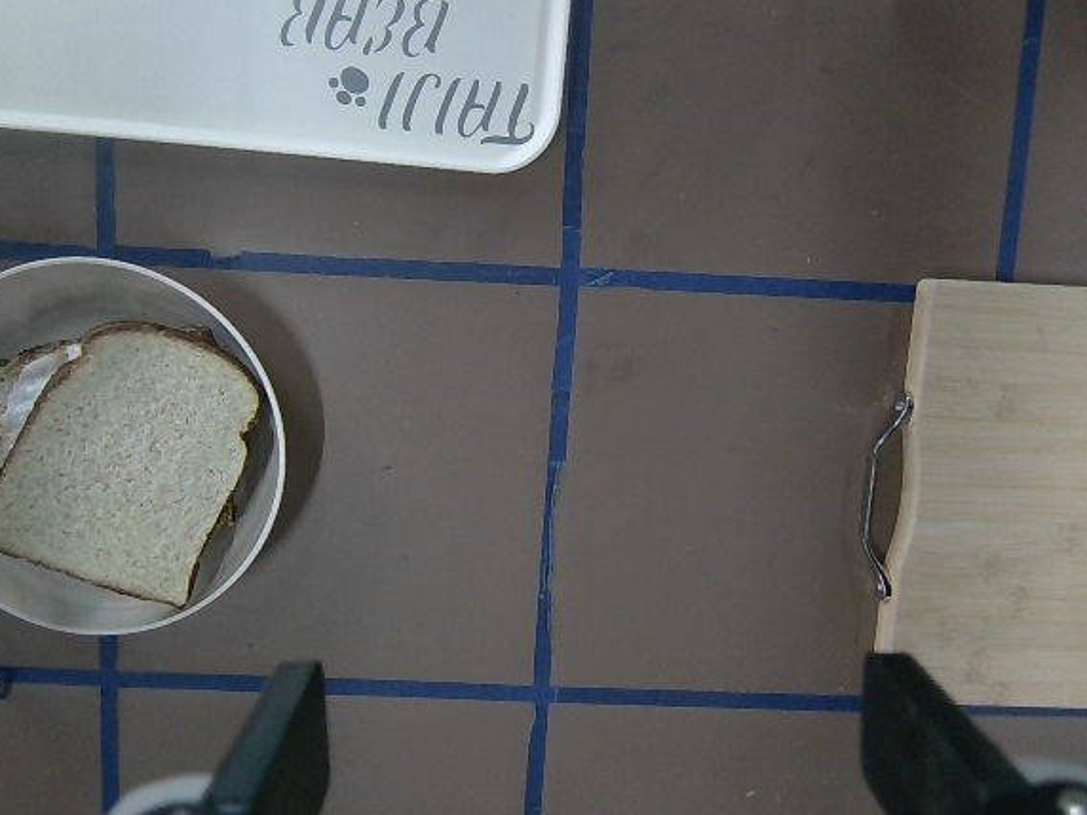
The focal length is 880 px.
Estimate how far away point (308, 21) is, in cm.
44.9
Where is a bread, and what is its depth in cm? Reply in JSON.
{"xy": [124, 468], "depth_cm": 44.2}
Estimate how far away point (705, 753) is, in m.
0.51
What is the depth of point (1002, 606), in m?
0.49
